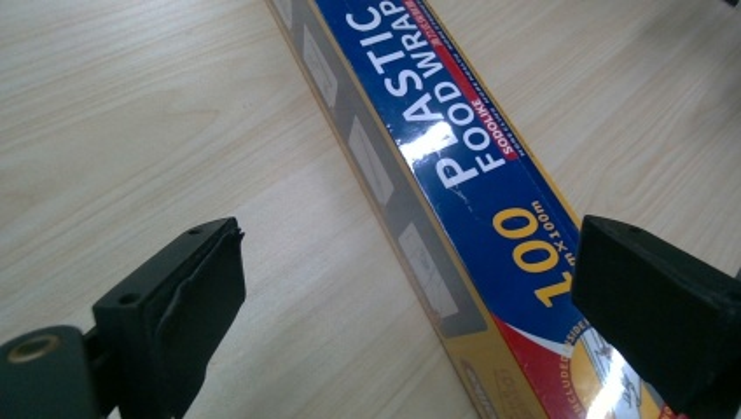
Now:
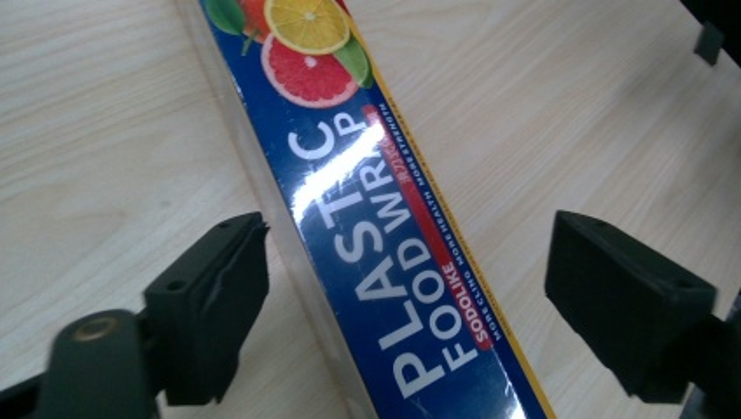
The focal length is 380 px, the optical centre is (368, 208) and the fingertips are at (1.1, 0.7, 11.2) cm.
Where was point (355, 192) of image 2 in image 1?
[399, 51]
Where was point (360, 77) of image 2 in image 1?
out of view
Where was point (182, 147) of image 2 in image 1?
[259, 67]
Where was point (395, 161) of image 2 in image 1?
[429, 32]
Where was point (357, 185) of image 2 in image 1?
[400, 46]
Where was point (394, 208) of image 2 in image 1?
[429, 62]
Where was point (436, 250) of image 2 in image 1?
[465, 91]
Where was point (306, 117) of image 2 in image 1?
[358, 3]
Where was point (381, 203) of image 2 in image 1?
[419, 58]
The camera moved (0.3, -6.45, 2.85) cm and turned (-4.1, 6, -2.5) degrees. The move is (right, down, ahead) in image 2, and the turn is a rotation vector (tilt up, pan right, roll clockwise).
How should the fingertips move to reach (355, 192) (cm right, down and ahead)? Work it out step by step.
Match in image 1: (399, 51)
Lens distortion: small
Without the rotation = (399, 51) rotated by (4.1, -6, 2.5) degrees = (367, 20)
Disparity in y = 20 − 192 = -172 px
Pixels from centre = 20 − 208 = -188 px
Depth = (focal length × move down − pixels from centre × move ahead) / disparity = (380 × (-6.45) − (-188) × 2.85) / (-172) = (-2451 − (-535.8)) / (-172) = -1915.2 / (-172) = 11.1 cm
Right of the camera = (x − centre x) × depth / focal length = (355 − 368) × 11.1 / 380 = -0.4 cm
Down from the camera = (y − centre y) × depth / focal length = (192 − 208) × 11.1 / 380 = -0.5 cm
From the fingertips = (right, down, depth) − fingertips = (-0.4, -0.5, 11.1) − (1.1, 0.7, 11.2) = (-1.5, -1.2, -0.1) cm
Would closing now pinch that exact spot? maybe
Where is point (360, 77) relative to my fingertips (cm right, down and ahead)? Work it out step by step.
Match in image 1: out of view, so can't triangulate
Depth ≈ 13.0 cm
Right of the camera = (x − centre x) × depth / focal length = (360 − 368) × 13.0 / 380 = -0.3 cm
Down from the camera = (y − centre y) × depth / focal length = (77 − 208) × 13.0 / 380 = -4.5 cm
From the fingertips = (right, down, depth) − fingertips = (-0.3, -4.5, 13.0) − (1.1, 0.7, 11.2) = (-1.4, -5.2, 1.8) cm
Would closing now pinch that exact spot? no
